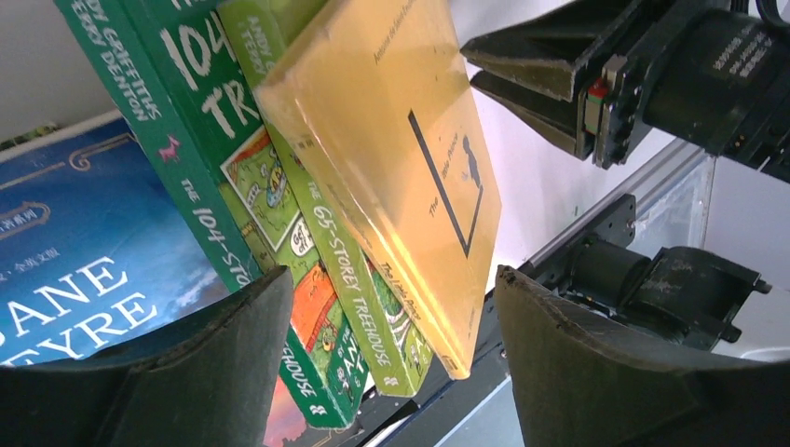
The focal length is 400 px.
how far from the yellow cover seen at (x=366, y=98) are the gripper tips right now The yellow cover is 2.5 inches away.
